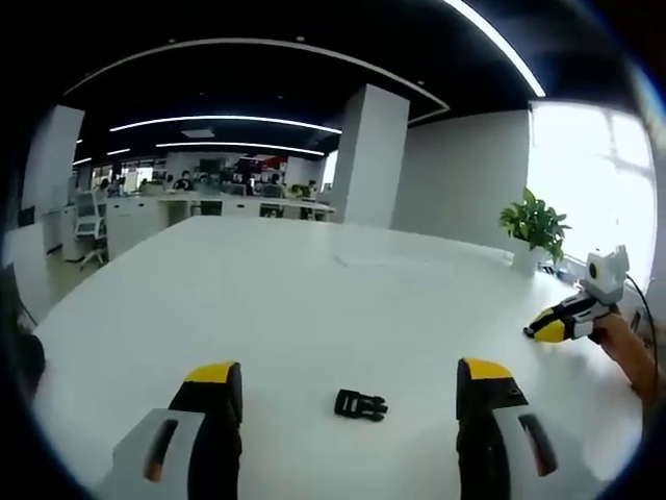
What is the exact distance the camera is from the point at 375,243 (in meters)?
0.650

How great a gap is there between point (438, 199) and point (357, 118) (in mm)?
1664

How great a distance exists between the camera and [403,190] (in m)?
3.762

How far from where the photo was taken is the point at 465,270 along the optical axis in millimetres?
510

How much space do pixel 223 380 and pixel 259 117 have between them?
16.980 feet

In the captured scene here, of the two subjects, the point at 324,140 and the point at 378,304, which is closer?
the point at 378,304

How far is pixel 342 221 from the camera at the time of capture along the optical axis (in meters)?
2.690

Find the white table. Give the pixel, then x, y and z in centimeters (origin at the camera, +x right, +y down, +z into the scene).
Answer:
[290, 302], at (-5.7, 4.4, 23.4)

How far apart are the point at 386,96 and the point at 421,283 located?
3.073m

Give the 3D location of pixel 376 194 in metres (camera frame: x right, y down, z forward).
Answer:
(0.426, -0.881, 2.718)

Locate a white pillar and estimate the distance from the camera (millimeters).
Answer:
[367,156], 2522 millimeters

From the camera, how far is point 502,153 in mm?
1952

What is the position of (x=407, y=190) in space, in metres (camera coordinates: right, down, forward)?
(1.146, -1.294, 3.659)

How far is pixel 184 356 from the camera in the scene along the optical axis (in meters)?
0.120

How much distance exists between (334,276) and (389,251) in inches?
10.86

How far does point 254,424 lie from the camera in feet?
0.290

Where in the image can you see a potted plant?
(535,224)

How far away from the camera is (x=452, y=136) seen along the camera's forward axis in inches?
105.11

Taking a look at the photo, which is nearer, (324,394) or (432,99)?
(324,394)

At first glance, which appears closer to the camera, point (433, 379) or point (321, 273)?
point (433, 379)
